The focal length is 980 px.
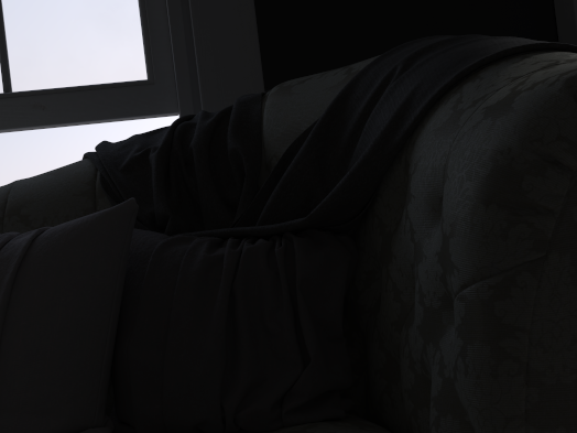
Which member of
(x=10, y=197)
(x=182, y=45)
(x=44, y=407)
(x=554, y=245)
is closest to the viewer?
(x=554, y=245)

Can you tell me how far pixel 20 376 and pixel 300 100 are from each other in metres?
0.79

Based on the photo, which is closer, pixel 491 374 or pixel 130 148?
pixel 491 374

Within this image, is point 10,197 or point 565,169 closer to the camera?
point 565,169

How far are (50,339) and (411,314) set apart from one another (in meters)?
0.62

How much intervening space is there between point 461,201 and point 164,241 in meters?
0.73

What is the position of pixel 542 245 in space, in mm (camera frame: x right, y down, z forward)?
(315, 36, 1210)

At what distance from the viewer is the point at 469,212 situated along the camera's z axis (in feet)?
4.17

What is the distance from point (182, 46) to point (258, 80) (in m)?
0.23

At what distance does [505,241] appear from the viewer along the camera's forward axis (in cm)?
122

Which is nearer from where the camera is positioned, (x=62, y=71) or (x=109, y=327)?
(x=109, y=327)

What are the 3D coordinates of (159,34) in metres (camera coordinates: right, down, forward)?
(-0.37, -0.51, 2.79)

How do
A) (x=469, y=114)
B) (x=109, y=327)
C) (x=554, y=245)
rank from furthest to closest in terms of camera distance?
(x=109, y=327) > (x=469, y=114) > (x=554, y=245)

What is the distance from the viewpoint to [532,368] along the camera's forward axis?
1.20 metres

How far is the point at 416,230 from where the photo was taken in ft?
5.01

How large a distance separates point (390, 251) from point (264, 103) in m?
0.60

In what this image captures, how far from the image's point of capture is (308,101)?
1.99 meters

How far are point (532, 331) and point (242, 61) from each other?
1.69 meters

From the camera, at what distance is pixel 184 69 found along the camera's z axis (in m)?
2.74

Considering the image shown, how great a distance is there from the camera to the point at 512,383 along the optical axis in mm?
1198

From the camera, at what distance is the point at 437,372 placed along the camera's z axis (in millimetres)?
1374

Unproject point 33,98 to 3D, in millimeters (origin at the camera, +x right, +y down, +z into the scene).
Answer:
(-710, -328, 2732)

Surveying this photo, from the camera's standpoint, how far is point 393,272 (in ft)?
5.37
